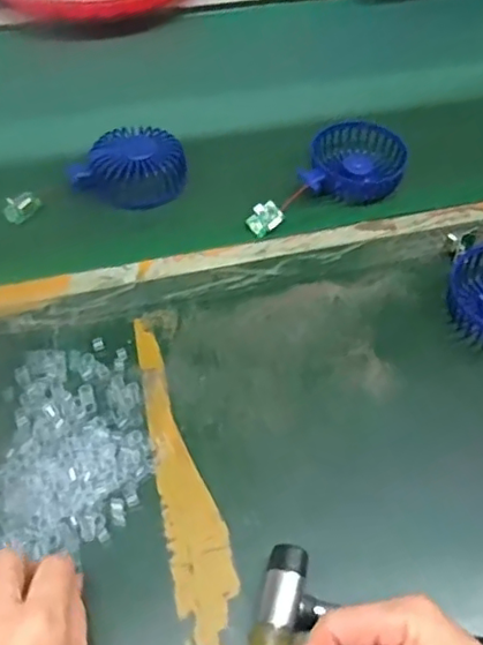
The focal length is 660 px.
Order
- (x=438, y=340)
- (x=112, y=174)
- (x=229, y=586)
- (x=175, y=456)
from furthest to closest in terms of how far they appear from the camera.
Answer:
(x=112, y=174) > (x=438, y=340) > (x=175, y=456) > (x=229, y=586)

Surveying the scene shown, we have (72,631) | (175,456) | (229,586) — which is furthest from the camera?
(175,456)

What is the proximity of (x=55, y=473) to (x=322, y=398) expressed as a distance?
186 millimetres

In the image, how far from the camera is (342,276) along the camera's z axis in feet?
1.773

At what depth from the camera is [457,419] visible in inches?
18.60

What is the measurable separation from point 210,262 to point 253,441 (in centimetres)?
16.3

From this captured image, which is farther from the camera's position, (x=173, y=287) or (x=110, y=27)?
(x=110, y=27)

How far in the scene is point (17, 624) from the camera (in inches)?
12.51

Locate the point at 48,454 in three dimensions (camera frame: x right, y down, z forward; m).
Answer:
(-0.126, 0.086, 0.444)

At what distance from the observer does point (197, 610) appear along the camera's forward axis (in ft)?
1.307

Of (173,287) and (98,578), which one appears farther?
(173,287)

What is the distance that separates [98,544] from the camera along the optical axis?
0.419 meters

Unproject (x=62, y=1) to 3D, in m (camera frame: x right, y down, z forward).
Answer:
(-0.209, -0.375, 0.768)

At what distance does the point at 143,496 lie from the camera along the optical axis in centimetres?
43.5

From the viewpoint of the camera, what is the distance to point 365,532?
0.419m

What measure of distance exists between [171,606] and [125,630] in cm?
2.9

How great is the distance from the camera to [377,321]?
52.0 cm

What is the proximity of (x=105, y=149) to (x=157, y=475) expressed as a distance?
0.310 m

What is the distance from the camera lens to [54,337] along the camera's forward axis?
1.649 ft

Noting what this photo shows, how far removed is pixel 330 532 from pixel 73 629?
0.522 ft

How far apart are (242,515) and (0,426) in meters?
0.176

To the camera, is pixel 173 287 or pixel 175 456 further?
pixel 173 287

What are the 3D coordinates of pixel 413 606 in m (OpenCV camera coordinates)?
(0.085, 0.140, 0.333)
